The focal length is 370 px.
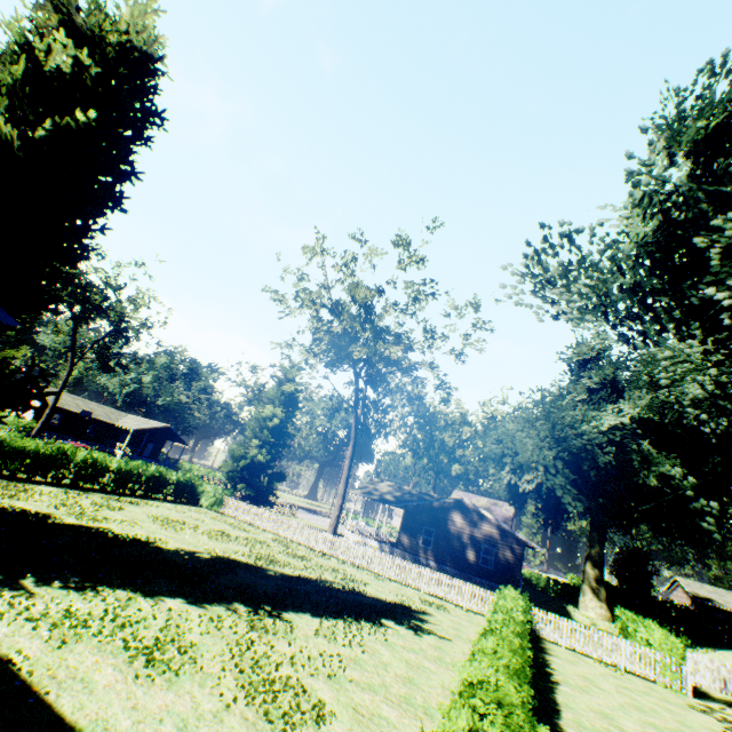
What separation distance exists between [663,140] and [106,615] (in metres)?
17.8

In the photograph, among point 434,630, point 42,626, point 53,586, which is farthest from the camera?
point 434,630

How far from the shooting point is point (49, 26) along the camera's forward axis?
13.6m

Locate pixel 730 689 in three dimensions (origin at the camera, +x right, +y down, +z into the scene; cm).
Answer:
(1605, 1424, 1612)

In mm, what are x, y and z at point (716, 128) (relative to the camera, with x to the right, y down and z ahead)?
(8246, -5583, 8609)

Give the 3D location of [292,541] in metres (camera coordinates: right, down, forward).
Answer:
(-5.29, 12.60, 26.27)

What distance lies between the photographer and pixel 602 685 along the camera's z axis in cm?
1443

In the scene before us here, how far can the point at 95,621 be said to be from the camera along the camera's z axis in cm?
799

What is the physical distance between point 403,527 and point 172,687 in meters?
28.4

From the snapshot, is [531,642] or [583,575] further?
[583,575]

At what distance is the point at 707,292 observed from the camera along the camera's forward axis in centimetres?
854

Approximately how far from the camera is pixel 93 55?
45.0 ft

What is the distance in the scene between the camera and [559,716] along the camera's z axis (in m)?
10.3

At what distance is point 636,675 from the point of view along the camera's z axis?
1773 centimetres

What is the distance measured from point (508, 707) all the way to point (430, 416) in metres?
49.6

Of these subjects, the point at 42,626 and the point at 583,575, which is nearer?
the point at 42,626

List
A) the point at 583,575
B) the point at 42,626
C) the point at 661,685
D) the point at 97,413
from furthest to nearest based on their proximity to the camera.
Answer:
the point at 97,413, the point at 583,575, the point at 661,685, the point at 42,626

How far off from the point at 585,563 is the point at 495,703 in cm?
3663

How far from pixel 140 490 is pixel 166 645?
22214mm

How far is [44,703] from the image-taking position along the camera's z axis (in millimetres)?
5363

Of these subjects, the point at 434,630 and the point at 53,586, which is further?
the point at 434,630

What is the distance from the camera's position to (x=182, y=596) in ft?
34.9

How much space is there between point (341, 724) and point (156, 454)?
221 ft
